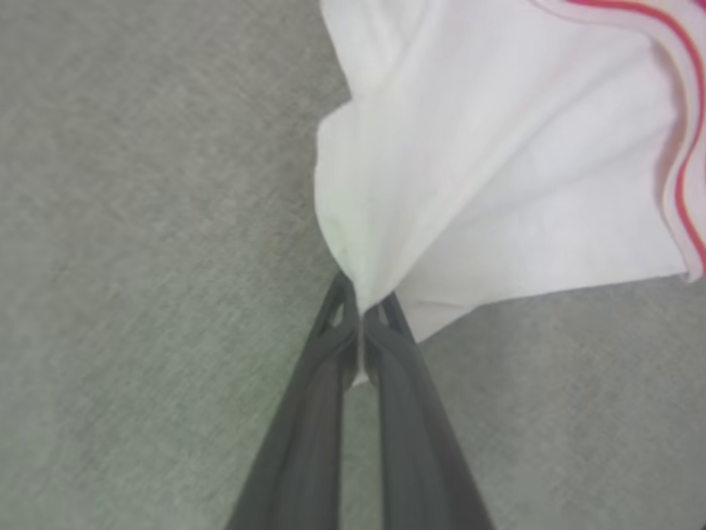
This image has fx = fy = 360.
Say the depth of the surface at (537, 275).
[A] 7cm
[B] 18cm
[C] 11cm
-> [C] 11cm
Estimate the true distance between the surface at (62, 496) and the surface at (214, 90).
[A] 10cm
[B] 14cm
-> [B] 14cm
From the viewpoint of this shot, is the surface at (328, 51) under 6.2cm away?
[A] No
[B] Yes
-> [A] No
Could you estimate how far the surface at (83, 230) is from the camera?
[A] 22cm
[B] 42cm
[C] 78cm
[D] 12cm
-> [D] 12cm
If I'm looking through this camera, how far away is the surface at (241, 365)?
[A] 8cm
[B] 12cm
[C] 6cm
[D] 4cm
-> [B] 12cm
Tell me how far into the scene the surface at (62, 496) sits, measured from the camera.
[A] 6cm
[B] 12cm
-> [B] 12cm
What distance separates the surface at (214, 90) from the camera?
[A] 7cm
[B] 11cm
-> [B] 11cm
